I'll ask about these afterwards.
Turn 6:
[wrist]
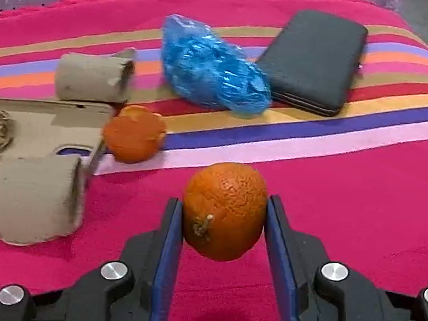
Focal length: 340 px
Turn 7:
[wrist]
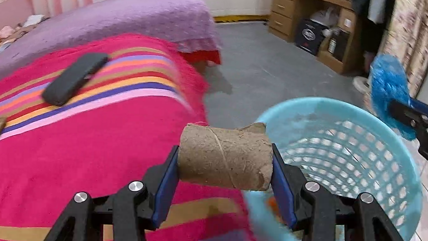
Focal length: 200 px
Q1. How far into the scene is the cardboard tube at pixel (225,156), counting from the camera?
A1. Estimated at 0.103 m.

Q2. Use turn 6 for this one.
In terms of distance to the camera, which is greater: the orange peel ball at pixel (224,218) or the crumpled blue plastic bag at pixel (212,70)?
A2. My answer is the crumpled blue plastic bag.

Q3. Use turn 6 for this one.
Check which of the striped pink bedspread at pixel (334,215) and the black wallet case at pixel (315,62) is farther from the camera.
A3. The farther one is the black wallet case.

